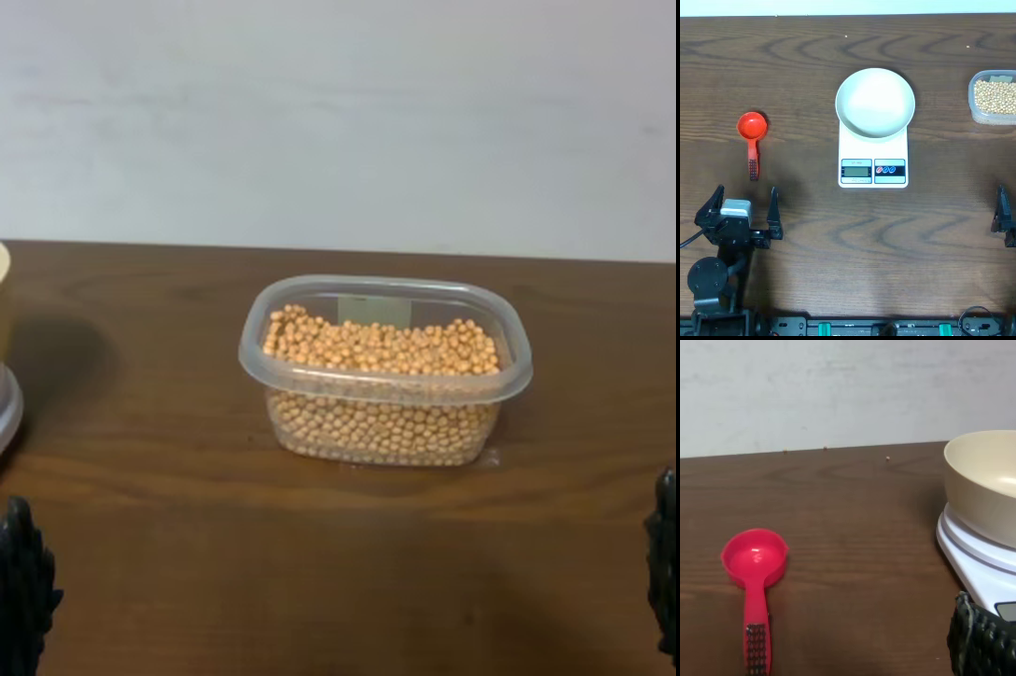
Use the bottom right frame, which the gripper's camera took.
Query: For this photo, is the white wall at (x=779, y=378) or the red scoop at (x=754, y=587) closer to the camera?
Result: The red scoop
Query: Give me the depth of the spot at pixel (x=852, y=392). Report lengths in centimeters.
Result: About 56.4 cm
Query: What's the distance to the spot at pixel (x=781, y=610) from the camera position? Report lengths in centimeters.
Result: About 29.1 cm
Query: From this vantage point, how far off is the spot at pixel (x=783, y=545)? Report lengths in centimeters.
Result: About 32.5 cm
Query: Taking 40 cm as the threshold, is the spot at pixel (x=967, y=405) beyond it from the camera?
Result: Yes
